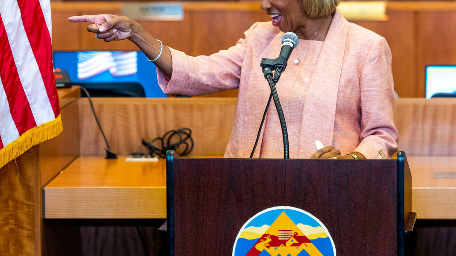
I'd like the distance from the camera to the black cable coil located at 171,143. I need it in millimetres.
Roughly 3354 millimetres.
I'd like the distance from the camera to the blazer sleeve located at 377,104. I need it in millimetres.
Roughly 2668 millimetres.
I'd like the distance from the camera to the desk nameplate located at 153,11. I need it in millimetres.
Roughly 4467 millimetres.
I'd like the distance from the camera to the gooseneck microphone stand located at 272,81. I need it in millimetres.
Roughly 2296 millimetres.
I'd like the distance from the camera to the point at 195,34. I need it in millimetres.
Roughly 4608 millimetres.
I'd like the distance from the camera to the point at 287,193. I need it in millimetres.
Roughly 2168 millimetres.
